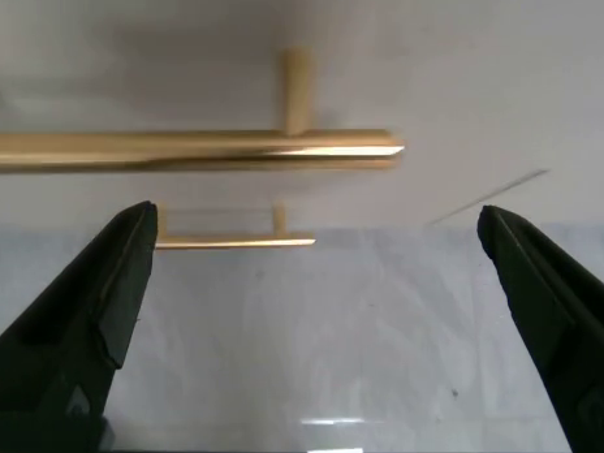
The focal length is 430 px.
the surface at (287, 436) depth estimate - 500 mm
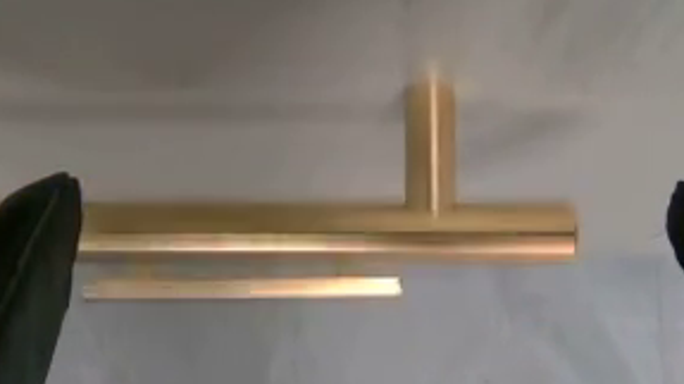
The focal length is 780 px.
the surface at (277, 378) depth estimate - 554 mm
